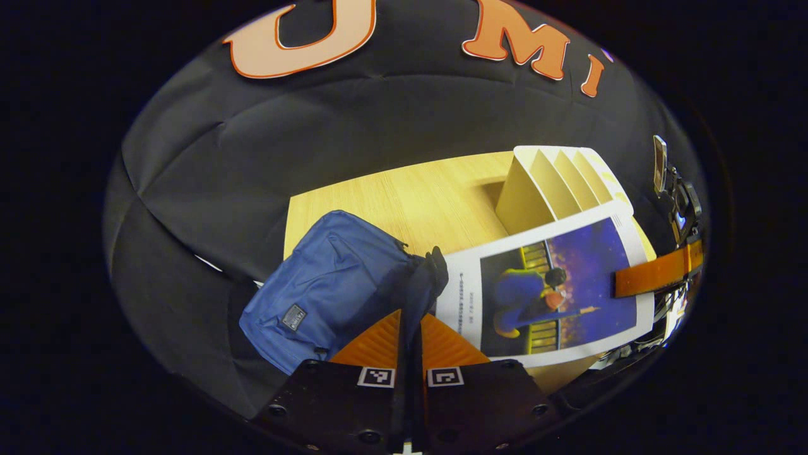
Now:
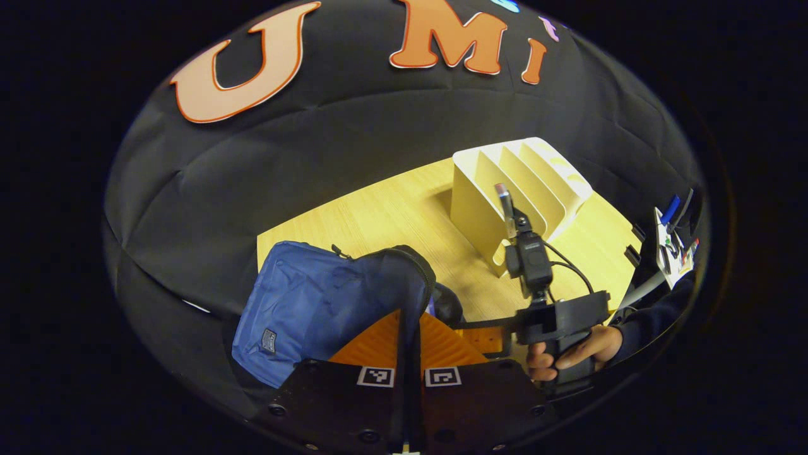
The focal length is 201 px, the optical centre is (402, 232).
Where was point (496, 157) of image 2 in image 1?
[553, 159]
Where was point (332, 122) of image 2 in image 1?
[394, 95]
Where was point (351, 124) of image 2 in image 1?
[413, 100]
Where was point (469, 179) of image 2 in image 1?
[528, 174]
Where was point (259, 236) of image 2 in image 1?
[292, 198]
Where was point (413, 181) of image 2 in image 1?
[461, 168]
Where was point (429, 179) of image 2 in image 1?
[477, 169]
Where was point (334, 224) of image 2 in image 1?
[375, 197]
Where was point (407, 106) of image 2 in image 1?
[471, 93]
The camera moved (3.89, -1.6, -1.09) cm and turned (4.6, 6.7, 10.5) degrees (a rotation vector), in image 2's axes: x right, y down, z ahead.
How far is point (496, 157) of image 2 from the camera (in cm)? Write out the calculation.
In image 1: (553, 159)
Lens distortion: too large to triangulate
Estimated depth ≈ 40.3 cm
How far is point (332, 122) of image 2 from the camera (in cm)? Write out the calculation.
In image 1: (394, 95)
Lens distortion: too large to triangulate
Estimated depth ≈ 35.3 cm
